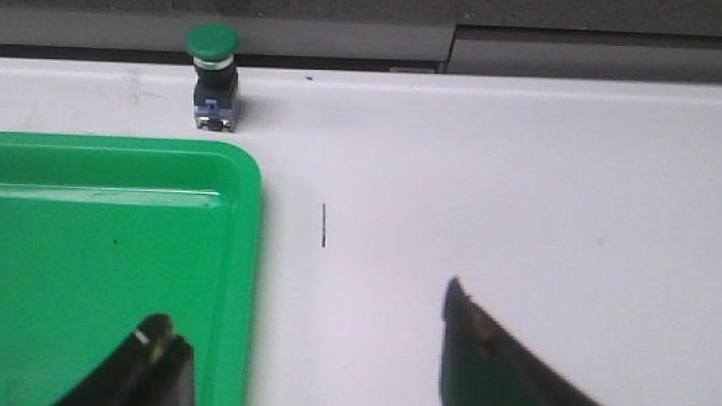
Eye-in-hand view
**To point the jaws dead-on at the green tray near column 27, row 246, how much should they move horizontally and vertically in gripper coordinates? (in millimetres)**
Shift 181 millimetres left and 123 millimetres down.

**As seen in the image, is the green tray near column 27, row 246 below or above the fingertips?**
In the image, the green tray near column 27, row 246 is above the fingertips.

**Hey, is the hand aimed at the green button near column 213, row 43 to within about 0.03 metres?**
no

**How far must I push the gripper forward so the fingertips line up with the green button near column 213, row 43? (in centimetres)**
Something like 36.9 centimetres.

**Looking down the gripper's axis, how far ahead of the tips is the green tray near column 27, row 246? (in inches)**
11.4 inches along the approach axis.

